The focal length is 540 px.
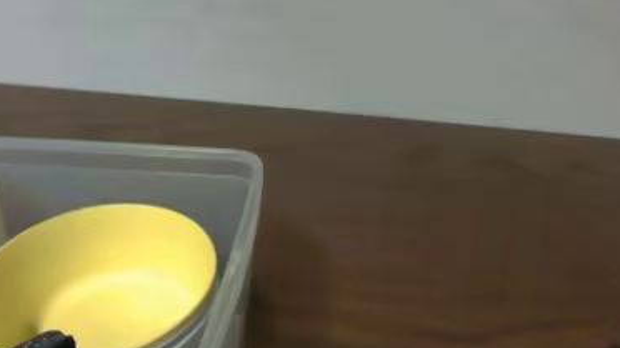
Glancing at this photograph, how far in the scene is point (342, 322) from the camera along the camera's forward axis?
1.104ft

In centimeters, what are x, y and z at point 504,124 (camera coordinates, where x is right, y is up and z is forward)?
(21.3, 5.4, 58.4)

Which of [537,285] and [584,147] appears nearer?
[537,285]

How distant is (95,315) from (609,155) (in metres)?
0.496

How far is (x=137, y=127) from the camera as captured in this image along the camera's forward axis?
1.885 ft

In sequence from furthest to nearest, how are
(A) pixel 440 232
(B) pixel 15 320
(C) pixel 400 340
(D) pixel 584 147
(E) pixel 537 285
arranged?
(D) pixel 584 147
(A) pixel 440 232
(E) pixel 537 285
(C) pixel 400 340
(B) pixel 15 320

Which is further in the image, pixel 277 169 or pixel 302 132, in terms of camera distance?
pixel 302 132

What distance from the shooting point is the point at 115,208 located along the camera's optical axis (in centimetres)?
31.9

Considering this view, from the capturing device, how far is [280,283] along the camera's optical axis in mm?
368

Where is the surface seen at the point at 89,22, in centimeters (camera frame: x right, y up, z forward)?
(-24.1, 16.6, 60.4)

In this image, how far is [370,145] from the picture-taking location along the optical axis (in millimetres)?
550

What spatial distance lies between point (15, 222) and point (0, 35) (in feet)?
1.248

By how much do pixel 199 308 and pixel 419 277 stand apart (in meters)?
0.174

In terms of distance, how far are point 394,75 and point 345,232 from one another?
22.6cm

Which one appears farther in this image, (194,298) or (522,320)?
(522,320)

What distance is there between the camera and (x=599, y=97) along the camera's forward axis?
0.553 m

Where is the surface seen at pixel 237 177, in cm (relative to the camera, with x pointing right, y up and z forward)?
(-4.1, -0.2, 31.2)

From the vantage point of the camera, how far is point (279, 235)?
41.6cm

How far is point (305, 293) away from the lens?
0.359m

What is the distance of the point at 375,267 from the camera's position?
385 mm

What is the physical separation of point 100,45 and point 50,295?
37.8 cm

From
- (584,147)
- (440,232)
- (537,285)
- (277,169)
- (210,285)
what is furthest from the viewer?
(584,147)

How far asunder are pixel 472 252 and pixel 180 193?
0.218 metres
